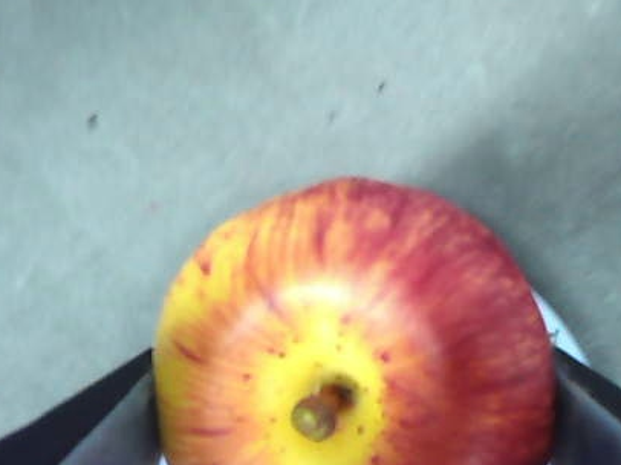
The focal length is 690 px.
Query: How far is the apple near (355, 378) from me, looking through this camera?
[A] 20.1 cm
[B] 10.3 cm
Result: B
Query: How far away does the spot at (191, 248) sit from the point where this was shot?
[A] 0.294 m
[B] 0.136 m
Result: A
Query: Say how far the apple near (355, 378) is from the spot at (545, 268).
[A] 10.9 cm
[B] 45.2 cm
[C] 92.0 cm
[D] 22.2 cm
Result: D
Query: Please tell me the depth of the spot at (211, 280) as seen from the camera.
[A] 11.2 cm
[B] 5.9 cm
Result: A
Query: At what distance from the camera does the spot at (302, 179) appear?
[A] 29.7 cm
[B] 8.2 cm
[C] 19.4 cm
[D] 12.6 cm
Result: A
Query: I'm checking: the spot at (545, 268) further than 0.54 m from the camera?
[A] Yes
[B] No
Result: B
